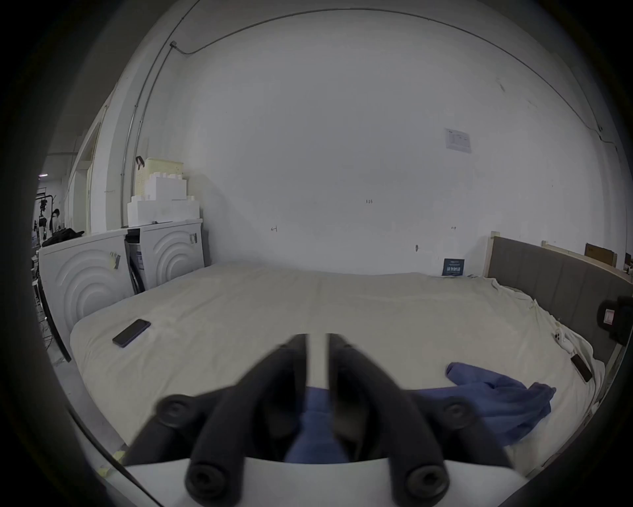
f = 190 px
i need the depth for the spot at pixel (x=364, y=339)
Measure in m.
0.51 m
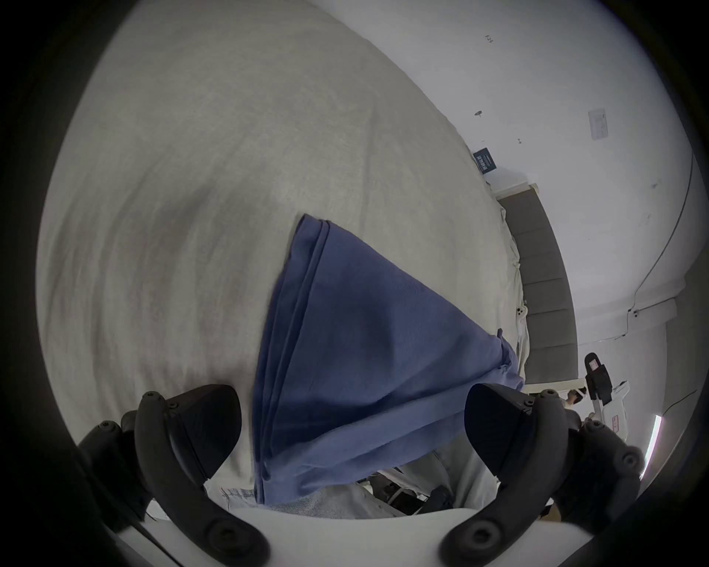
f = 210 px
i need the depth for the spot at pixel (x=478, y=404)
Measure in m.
0.07 m
